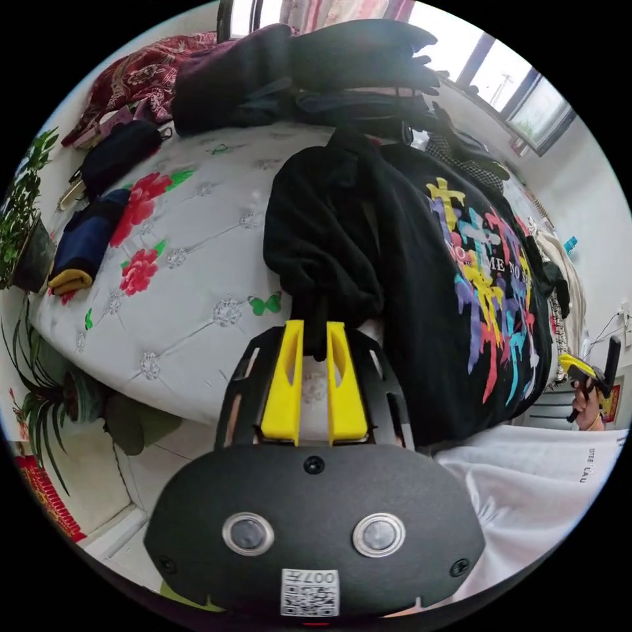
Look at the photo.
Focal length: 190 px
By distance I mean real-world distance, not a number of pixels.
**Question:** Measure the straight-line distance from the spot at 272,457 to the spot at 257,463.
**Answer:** 0.005 metres

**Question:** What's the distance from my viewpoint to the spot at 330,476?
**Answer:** 0.043 metres

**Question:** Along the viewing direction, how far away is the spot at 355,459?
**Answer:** 0.047 metres

